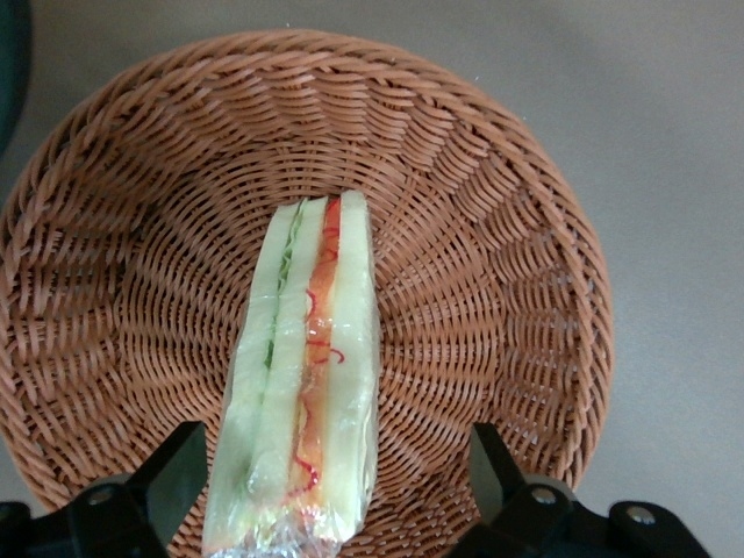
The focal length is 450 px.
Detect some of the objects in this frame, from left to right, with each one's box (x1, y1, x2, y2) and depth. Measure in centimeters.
brown wicker basket: [0, 30, 613, 556], 23.9 cm
wrapped sandwich: [202, 192, 379, 557], 14.3 cm

